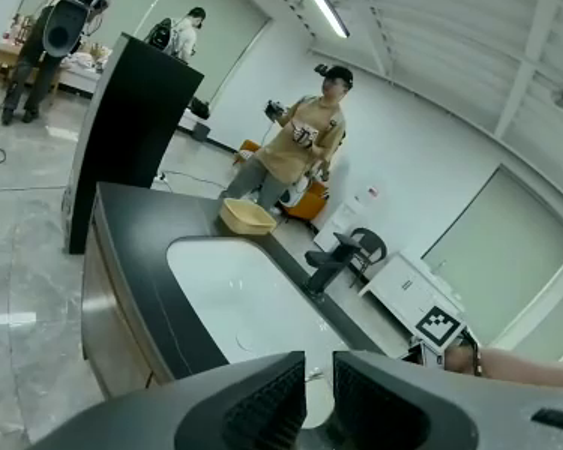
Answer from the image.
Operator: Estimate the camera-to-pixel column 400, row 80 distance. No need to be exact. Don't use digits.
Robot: Two hundred ninety-seven centimetres.
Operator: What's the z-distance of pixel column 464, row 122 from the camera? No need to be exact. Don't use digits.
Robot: Two hundred fifty-two centimetres.
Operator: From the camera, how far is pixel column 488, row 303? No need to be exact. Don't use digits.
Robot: Two hundred eighteen centimetres.
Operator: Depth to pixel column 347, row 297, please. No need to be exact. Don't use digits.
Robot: Two hundred fifty centimetres.
